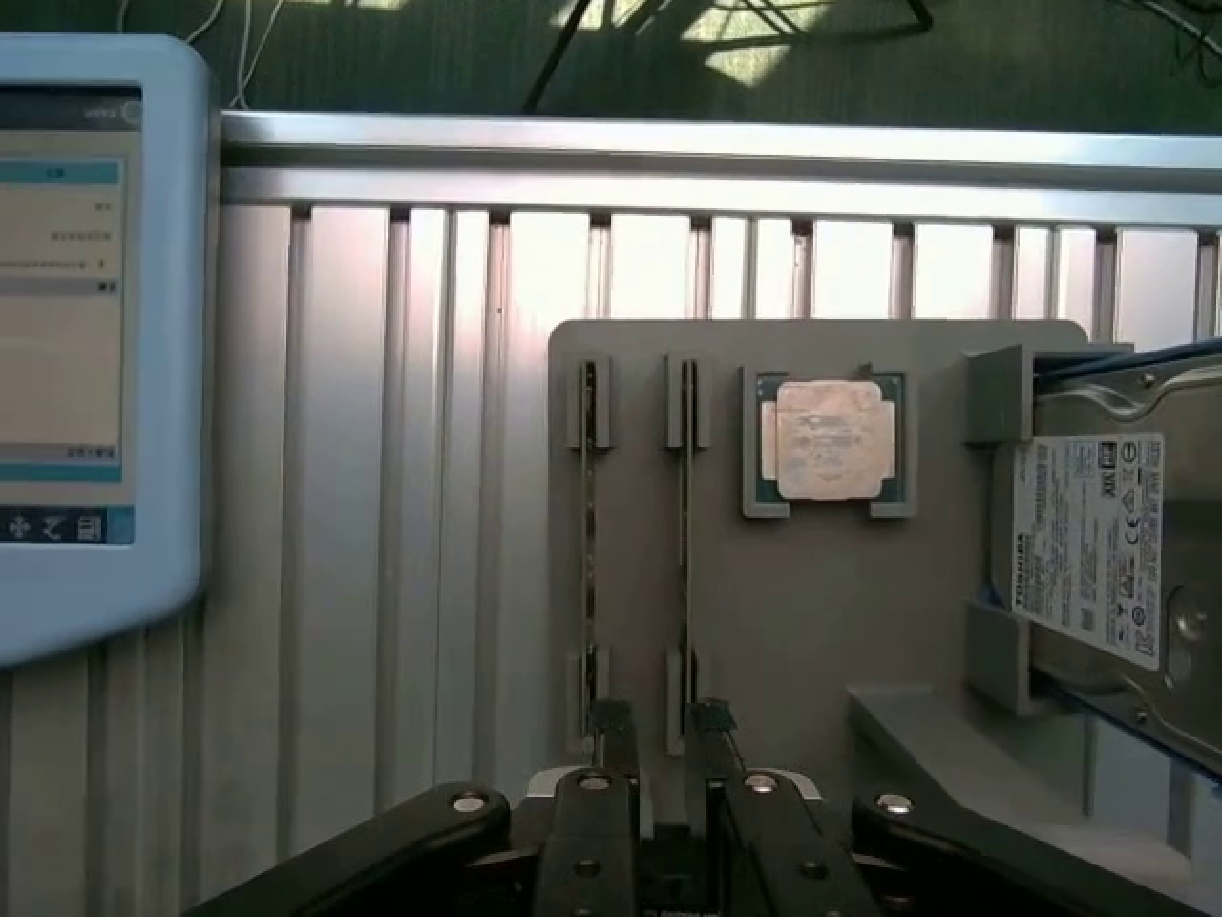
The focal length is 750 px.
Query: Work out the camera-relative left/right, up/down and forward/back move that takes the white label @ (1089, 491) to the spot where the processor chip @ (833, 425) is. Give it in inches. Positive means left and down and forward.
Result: (2.4, -0.9, 2.1)
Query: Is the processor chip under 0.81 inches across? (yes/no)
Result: no
